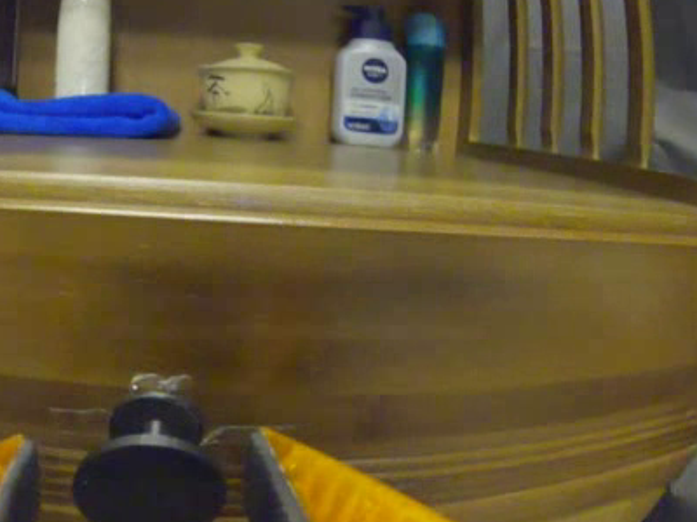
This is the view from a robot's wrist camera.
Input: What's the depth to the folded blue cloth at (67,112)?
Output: ~298 mm
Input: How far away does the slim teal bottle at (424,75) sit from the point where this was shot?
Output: ~486 mm
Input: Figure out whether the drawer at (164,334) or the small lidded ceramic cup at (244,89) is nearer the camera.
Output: The drawer
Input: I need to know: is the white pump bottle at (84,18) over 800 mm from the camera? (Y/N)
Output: N
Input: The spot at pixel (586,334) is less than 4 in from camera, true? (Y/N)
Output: N
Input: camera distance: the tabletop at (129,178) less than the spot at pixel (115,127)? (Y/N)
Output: Y
